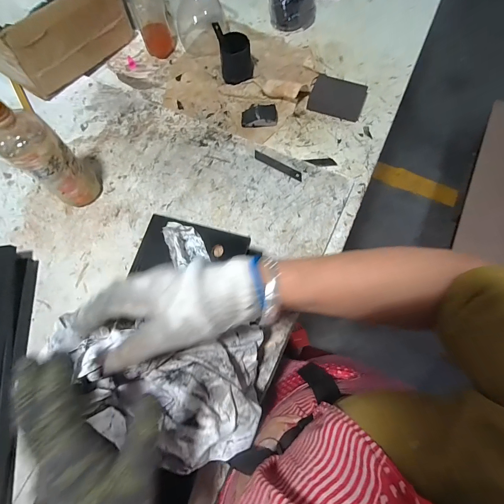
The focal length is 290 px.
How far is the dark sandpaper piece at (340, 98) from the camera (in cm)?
56.0
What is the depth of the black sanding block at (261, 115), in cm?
55.4
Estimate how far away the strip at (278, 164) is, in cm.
51.9
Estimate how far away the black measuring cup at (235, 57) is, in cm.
55.9
